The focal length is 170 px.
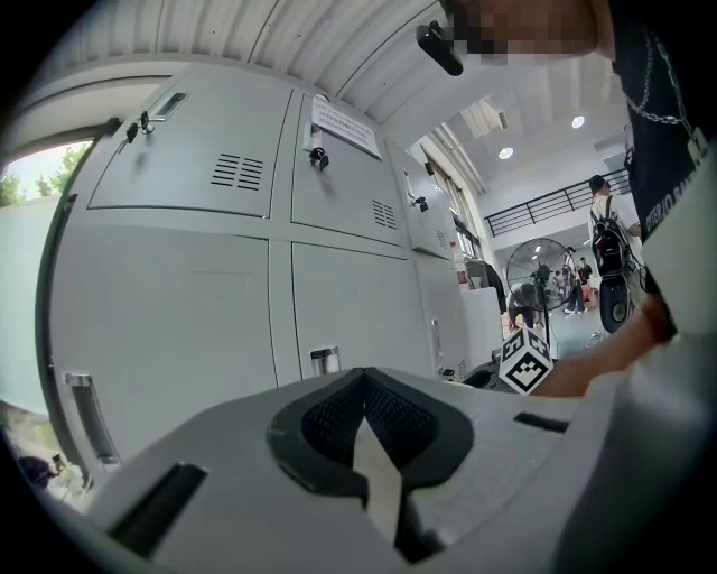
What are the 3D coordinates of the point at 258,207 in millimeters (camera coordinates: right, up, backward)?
(-137, 105, -197)

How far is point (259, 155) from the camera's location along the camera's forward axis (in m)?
0.204

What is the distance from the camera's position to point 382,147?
1.469 ft

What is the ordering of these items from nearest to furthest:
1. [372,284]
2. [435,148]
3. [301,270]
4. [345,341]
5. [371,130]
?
[301,270] → [345,341] → [372,284] → [371,130] → [435,148]

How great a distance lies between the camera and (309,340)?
21.1cm

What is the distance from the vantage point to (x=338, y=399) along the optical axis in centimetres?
7.5

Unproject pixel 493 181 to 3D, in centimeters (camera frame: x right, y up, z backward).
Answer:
(464.1, 364.3, -440.3)

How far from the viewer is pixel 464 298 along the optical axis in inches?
23.07

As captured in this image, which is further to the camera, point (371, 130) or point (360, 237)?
point (371, 130)

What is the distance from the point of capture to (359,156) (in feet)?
1.178

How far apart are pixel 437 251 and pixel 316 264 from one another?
1.324 ft

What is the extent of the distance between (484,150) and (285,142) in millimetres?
6182

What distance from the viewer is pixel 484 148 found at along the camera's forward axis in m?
3.390

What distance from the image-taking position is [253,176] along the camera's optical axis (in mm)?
197

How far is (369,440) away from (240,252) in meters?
0.345

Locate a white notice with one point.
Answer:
(344, 126)

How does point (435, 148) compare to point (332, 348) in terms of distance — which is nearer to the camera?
point (332, 348)

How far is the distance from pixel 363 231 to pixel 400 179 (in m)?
0.276
